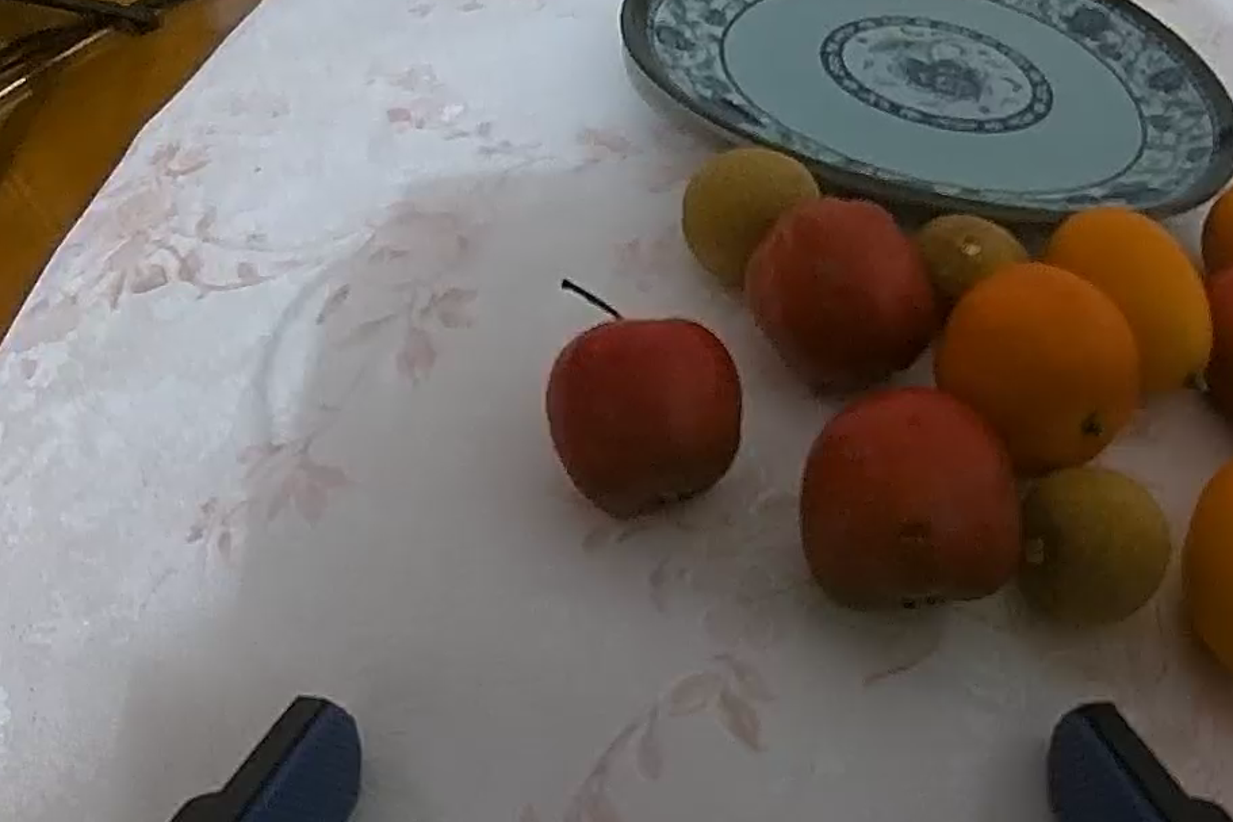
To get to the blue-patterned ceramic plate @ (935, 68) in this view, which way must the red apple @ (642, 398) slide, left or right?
right
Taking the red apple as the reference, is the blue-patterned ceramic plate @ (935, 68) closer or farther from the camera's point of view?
farther
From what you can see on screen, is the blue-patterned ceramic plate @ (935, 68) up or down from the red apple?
up
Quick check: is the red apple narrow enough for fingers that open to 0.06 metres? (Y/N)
Y
